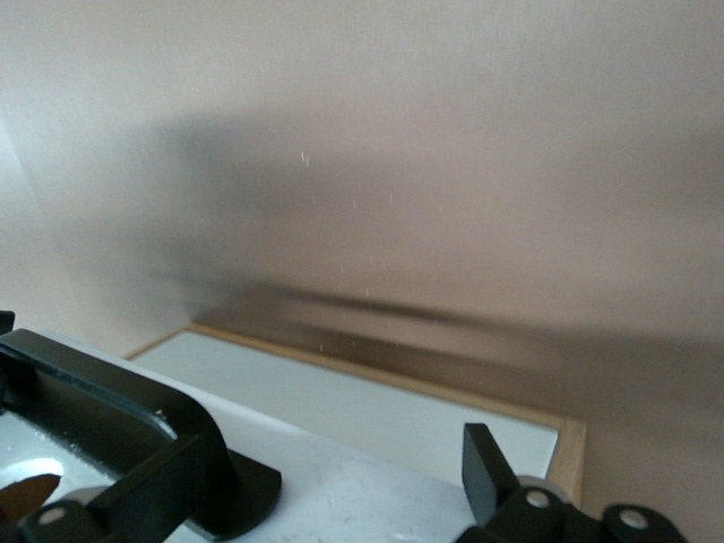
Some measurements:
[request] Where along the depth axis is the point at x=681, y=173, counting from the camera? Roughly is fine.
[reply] 17 centimeters
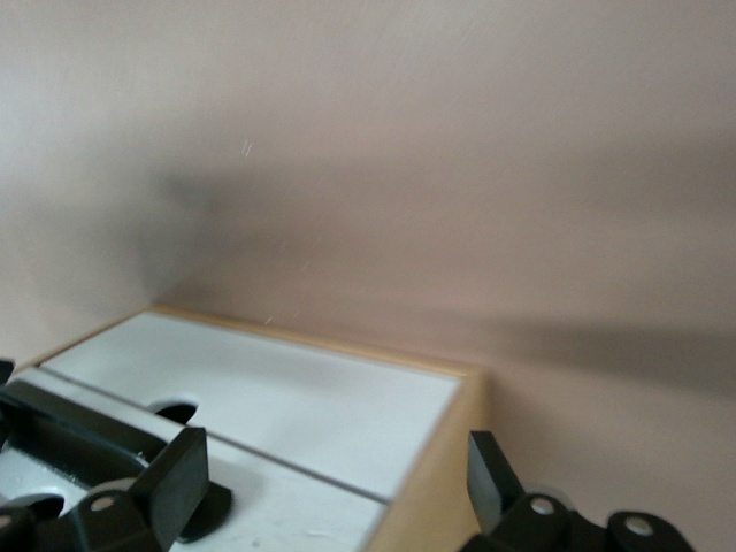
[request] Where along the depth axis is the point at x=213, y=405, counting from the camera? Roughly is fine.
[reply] 27 centimeters
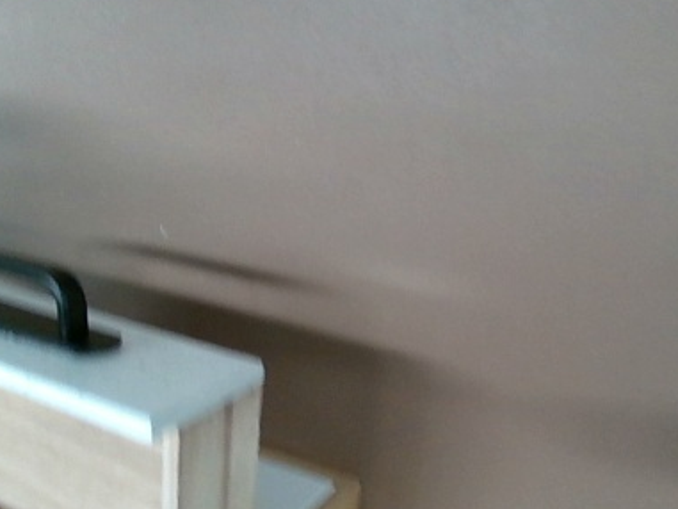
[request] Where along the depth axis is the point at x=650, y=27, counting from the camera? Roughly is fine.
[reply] 33 centimeters
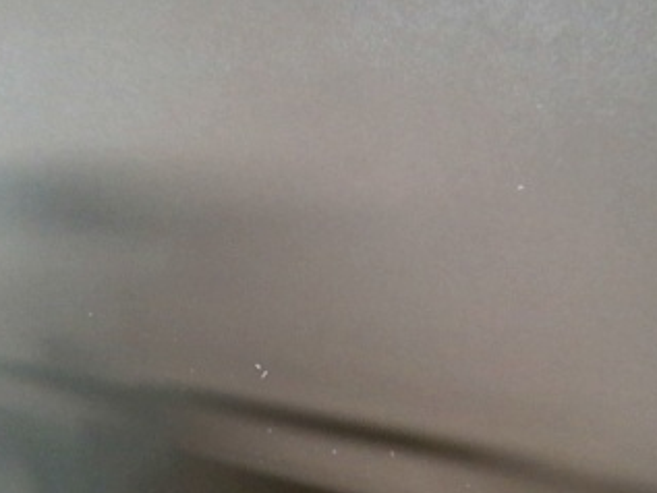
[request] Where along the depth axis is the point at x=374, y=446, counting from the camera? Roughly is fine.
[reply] 29 centimeters
